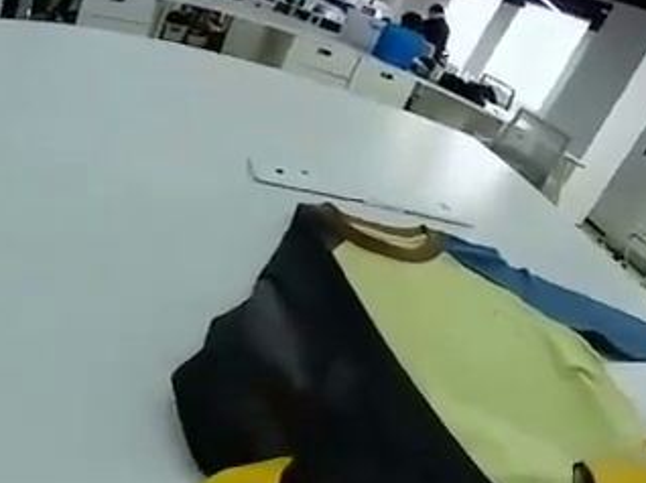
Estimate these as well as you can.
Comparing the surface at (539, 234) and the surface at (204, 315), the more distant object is the surface at (539, 234).
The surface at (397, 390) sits 21.1 cm from the camera.
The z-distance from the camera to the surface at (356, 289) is 30.9 cm.
